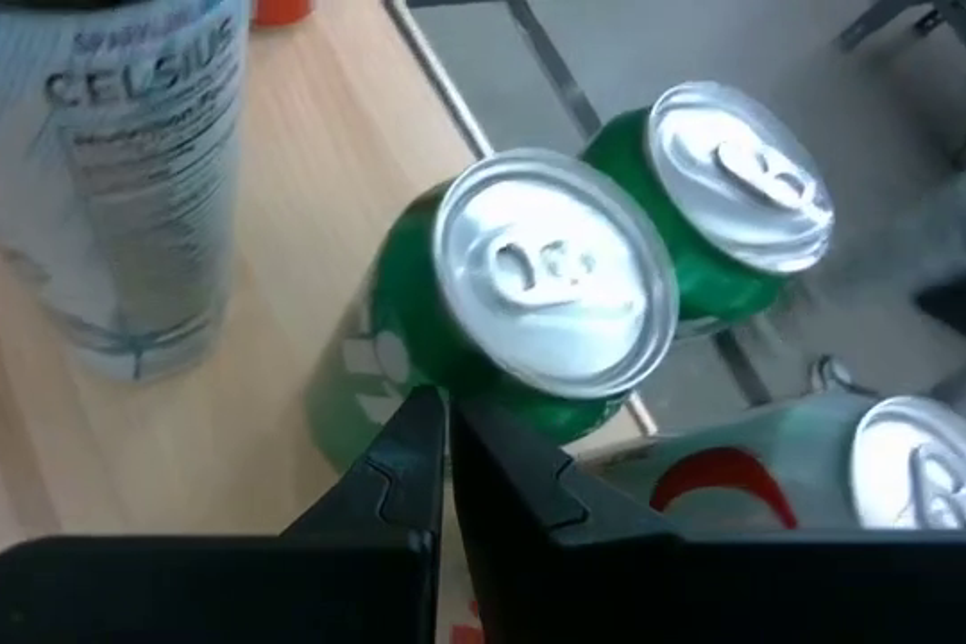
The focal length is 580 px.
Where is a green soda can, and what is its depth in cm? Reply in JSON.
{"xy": [702, 154], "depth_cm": 13.9}
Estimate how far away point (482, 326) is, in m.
0.106
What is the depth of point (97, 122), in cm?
8.0
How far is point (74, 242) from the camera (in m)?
0.107
